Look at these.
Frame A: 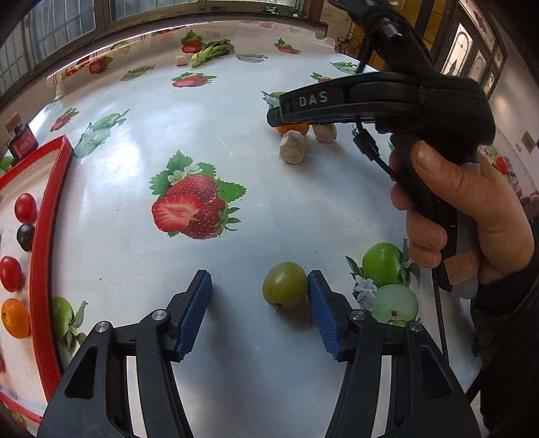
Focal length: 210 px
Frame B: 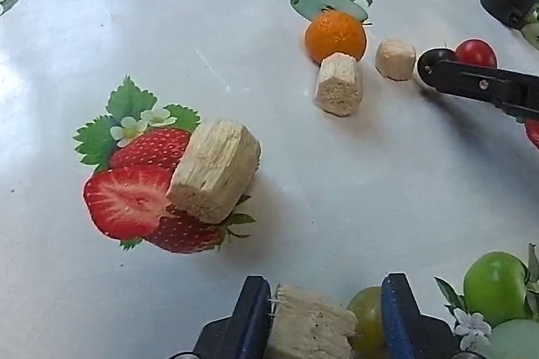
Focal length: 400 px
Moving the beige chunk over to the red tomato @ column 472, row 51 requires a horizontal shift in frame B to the right.
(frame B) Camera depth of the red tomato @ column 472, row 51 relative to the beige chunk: farther.
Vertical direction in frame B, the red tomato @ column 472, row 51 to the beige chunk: down.
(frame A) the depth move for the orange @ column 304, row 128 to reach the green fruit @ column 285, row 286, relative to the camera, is closer
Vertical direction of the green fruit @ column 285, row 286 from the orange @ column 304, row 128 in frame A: down
